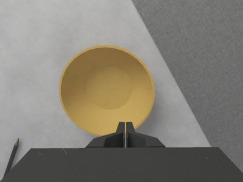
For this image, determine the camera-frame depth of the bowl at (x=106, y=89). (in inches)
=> around 11 inches
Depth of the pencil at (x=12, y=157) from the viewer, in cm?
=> around 31 centimeters
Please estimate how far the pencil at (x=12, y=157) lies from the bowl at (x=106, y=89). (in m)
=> around 0.21 meters
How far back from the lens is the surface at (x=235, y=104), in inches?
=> around 36 inches
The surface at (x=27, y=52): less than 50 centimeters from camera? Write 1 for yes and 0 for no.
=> 1
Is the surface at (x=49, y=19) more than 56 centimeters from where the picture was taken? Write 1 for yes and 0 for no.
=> 0
